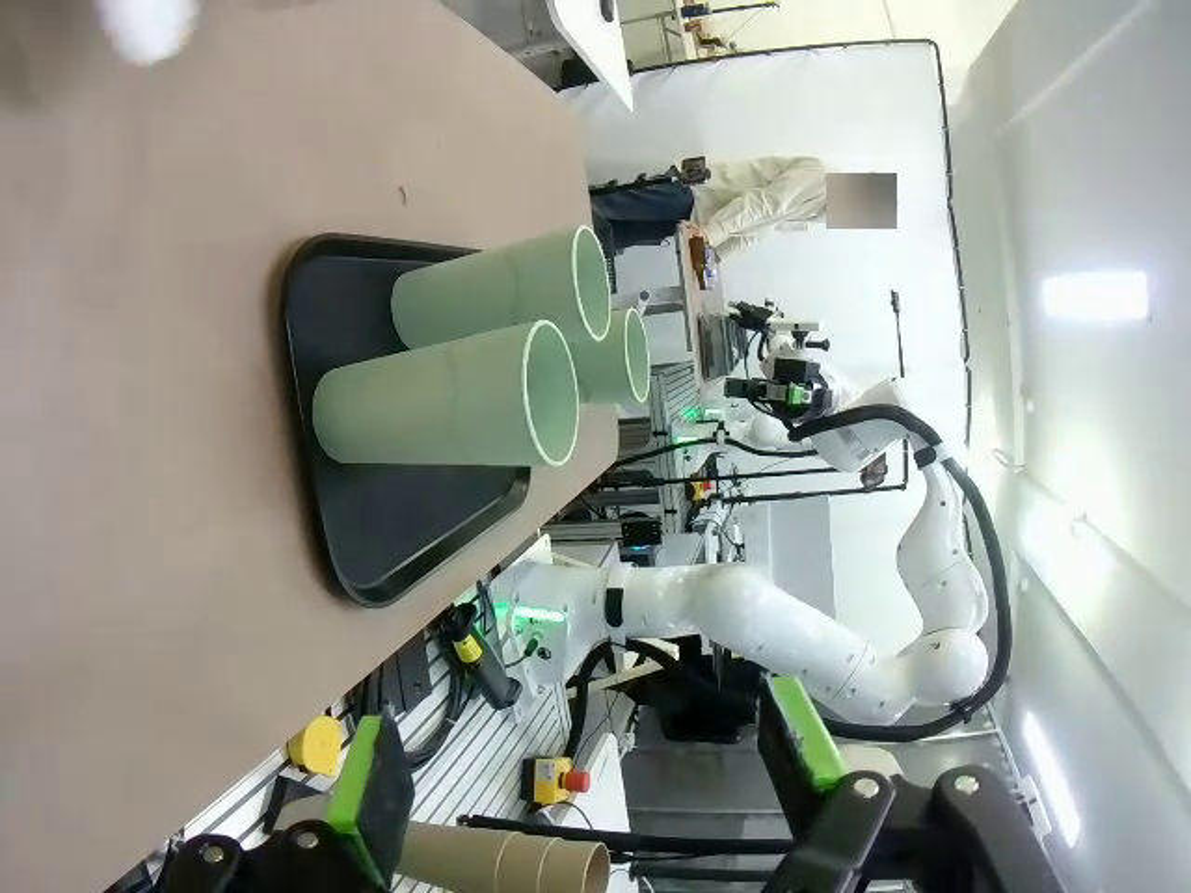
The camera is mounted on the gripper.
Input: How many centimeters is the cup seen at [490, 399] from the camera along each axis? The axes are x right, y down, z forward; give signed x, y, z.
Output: (-5.5, -3.0, 36.0)
